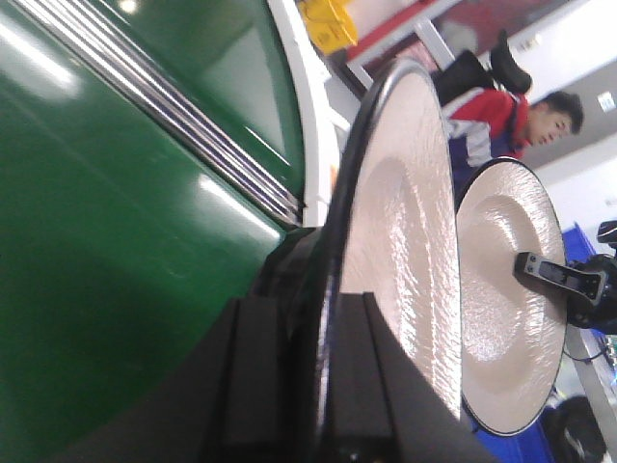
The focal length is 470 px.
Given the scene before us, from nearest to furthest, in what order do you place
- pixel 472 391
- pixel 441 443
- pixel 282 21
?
pixel 441 443
pixel 472 391
pixel 282 21

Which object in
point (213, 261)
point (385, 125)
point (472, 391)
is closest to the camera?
point (385, 125)

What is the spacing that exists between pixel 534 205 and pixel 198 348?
44.5cm

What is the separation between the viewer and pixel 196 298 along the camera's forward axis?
492 millimetres

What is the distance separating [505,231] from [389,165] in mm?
294

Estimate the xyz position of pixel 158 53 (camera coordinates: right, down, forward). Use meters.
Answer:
(-0.187, -0.206, 0.636)

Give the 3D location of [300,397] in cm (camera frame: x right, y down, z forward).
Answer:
(0.0, 3.1, 7.9)

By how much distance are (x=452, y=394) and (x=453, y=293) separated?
0.053 metres

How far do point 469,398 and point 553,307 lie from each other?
15.8 cm

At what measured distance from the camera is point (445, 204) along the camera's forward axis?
258mm

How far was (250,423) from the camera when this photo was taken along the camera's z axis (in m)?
0.074

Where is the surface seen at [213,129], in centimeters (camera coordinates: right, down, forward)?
(-12.0, -11.1, 66.8)

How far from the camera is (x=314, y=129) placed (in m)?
0.837

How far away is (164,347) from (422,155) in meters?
0.309

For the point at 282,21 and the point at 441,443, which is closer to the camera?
the point at 441,443

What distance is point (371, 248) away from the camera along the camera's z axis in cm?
20.4

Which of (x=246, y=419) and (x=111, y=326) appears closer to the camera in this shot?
(x=246, y=419)

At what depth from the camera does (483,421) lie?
0.361 m

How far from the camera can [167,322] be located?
0.446 meters

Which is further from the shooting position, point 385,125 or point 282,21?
point 282,21

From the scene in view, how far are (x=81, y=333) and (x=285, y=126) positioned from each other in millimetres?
542

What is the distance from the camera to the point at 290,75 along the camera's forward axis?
3.004ft

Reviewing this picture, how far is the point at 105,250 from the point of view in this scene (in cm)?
43.5
